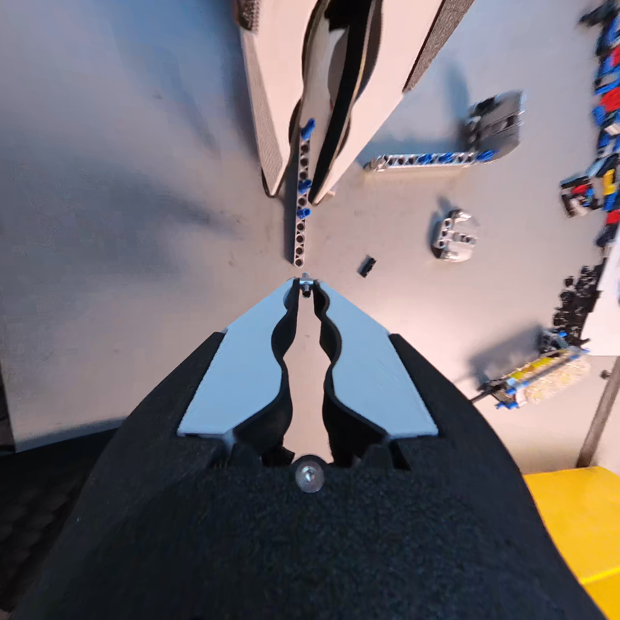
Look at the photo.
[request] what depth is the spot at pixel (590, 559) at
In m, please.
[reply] From where the picture was taken, the spot at pixel (590, 559) is about 0.216 metres away.
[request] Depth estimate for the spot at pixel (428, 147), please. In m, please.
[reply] Measured from the camera, the spot at pixel (428, 147) is 0.194 metres away.
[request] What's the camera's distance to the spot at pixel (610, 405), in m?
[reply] Judging by eye, the spot at pixel (610, 405) is 0.335 metres from the camera.
